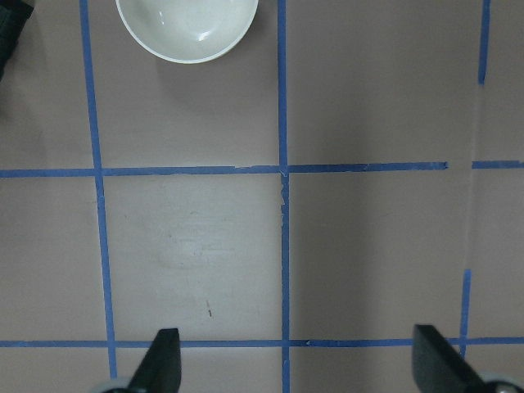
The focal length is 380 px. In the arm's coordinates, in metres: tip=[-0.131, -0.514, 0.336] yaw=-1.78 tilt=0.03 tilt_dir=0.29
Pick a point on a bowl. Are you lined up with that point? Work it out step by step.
Bowl: at (188, 32)
Where the gripper would land: (279, 218)
Gap right in the picture ≈ -0.106 m
Gap up in the picture ≈ 0.234 m
Picture right, in the arm's axes = (cos(yaw), sin(yaw)) = (cos(-1.78), sin(-1.78)) = (-0.208, -0.978)
Picture up, in the arm's axes = (-sin(yaw), cos(yaw)) = (0.978, -0.208)
Move = gap right · picture right + gap up · picture up = -0.106 · (-0.208, -0.978) + 0.234 · (0.978, -0.208) = (0.251, 0.055) m
Goal = tip + move = (-0.131, -0.514) + (0.251, 0.055) = (0.120, -0.459) m
Length of the move = √(0.251² + 0.055²) = 0.257 m
Lined up (within 0.02 m)? 0.257 ≥ 0.02, so no
